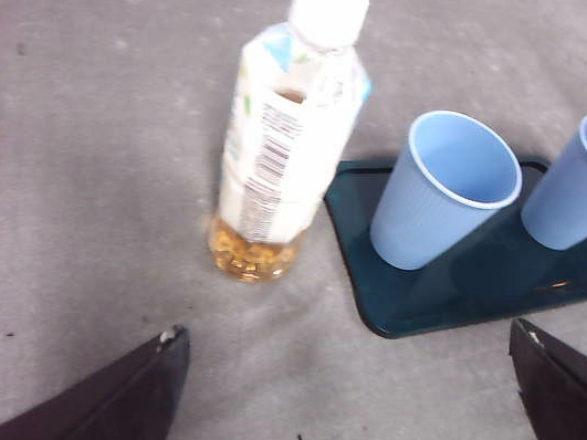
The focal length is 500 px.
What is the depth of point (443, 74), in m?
0.570
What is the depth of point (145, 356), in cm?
10.3
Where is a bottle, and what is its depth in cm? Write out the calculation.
Location: (302, 91)
Edges: (233, 100), (343, 148)
Span in the image = sqrt((343 - 233)^2 + (148 - 100)^2) = 120 px
Real span: about 5.9 cm
Depth = focal length * real span / span in the image = 500 * 5.9 / 120 = 24.6 cm
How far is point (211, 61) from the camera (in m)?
0.462
